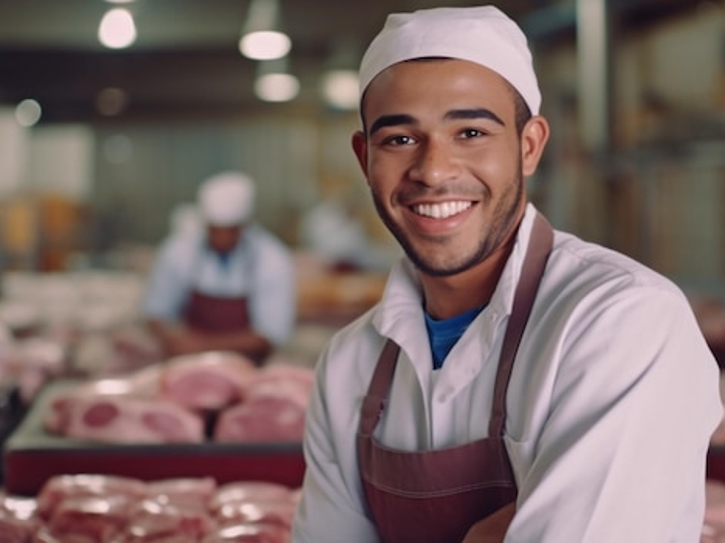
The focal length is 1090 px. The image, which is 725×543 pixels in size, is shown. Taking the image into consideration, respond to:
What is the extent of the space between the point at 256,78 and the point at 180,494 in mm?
10769

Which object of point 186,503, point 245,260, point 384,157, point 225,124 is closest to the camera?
point 384,157

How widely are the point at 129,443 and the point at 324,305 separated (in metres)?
5.29

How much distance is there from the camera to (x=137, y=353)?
5609 millimetres

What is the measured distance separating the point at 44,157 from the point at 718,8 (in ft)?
31.4

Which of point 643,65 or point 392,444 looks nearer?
point 392,444

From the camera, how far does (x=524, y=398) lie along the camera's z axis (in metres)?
1.76

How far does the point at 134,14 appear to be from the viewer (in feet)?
26.5

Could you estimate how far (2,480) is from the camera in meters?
3.54

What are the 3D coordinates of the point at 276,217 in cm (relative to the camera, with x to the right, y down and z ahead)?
(-128, -81, 1619)

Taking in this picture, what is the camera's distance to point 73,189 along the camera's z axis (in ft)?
47.7

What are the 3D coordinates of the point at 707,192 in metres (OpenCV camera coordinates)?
(2.53, -0.58, 8.03)

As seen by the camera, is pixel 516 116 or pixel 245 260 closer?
pixel 516 116

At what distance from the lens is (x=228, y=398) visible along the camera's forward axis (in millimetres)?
3750

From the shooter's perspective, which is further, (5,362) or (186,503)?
(5,362)

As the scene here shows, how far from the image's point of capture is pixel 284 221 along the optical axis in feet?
53.0

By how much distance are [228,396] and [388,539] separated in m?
1.77

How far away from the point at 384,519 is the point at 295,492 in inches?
45.4

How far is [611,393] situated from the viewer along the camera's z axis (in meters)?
1.61

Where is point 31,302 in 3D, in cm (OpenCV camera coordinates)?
(-260, 24, 854)

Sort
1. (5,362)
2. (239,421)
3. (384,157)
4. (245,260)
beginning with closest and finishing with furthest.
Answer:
(384,157) → (239,421) → (5,362) → (245,260)

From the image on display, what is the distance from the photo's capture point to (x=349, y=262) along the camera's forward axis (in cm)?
1187

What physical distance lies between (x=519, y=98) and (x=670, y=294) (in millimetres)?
444
